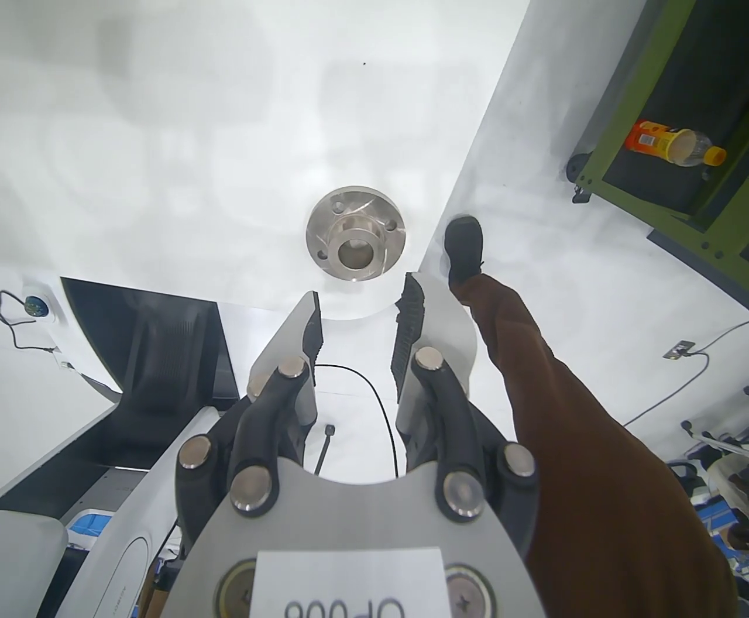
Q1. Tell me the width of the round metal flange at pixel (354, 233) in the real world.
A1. 2.2 inches.

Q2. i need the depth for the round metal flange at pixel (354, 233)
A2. 5.6 inches.

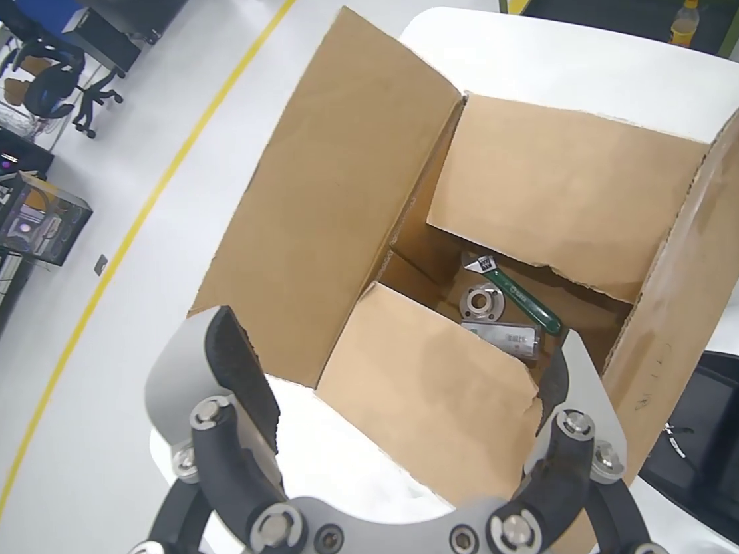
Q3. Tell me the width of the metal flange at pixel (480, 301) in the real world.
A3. 2.2 inches.

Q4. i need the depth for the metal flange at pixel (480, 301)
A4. 15.4 inches.

